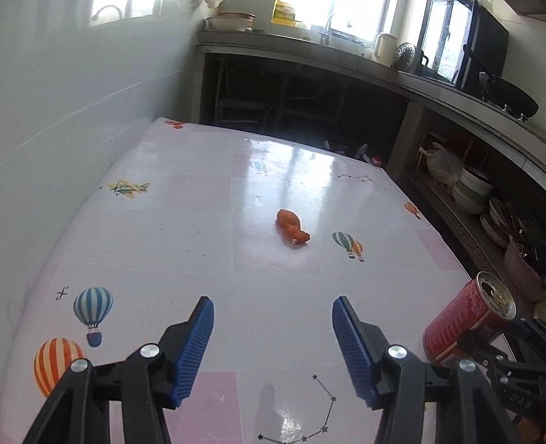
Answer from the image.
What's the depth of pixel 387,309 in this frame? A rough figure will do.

I'd say 23 centimeters.

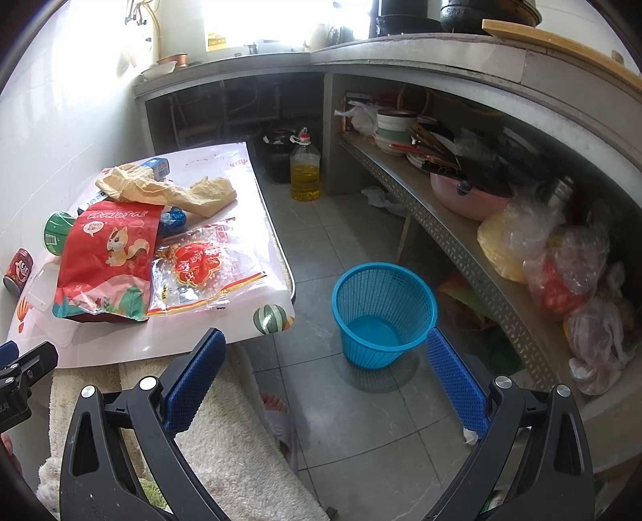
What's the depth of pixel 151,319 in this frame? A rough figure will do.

I'd say 20 centimeters.

